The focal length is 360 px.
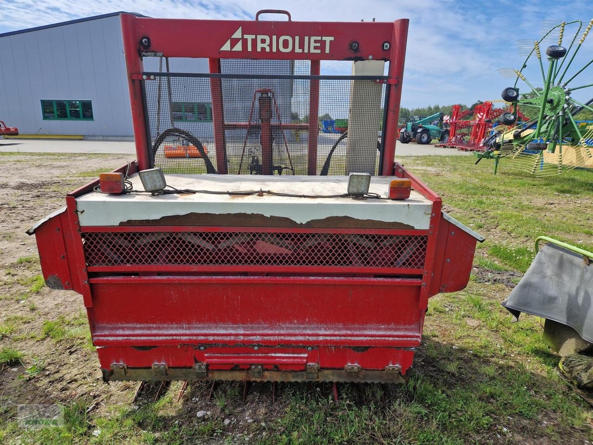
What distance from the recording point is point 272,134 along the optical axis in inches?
119

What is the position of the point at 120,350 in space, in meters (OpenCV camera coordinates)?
(-1.08, 0.78, 2.20)

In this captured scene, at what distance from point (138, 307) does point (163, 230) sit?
0.54m

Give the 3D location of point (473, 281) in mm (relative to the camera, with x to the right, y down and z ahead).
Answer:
(2121, 701, 4293)

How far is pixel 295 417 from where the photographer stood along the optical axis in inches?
89.8

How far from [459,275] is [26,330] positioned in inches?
143

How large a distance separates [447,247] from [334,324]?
0.82 metres

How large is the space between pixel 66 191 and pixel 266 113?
700 centimetres

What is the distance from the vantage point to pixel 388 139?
2895 millimetres

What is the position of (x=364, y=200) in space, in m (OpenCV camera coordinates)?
(0.40, -0.13, 2.08)

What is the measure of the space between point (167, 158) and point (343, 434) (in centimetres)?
241

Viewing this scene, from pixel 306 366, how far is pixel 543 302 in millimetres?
2006

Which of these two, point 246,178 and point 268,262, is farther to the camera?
point 246,178

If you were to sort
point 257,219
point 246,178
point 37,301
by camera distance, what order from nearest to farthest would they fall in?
point 257,219 → point 246,178 → point 37,301

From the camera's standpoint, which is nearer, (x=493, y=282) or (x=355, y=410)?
(x=355, y=410)

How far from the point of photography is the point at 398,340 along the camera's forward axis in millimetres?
2188

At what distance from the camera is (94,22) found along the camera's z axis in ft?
68.1

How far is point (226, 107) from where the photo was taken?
2902mm

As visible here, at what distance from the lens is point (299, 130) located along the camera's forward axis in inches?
119

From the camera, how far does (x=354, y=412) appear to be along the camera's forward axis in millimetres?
2311

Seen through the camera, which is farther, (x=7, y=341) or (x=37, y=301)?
(x=37, y=301)

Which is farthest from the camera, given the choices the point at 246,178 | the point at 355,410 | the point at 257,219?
the point at 246,178

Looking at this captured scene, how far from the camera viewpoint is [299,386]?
2561 millimetres
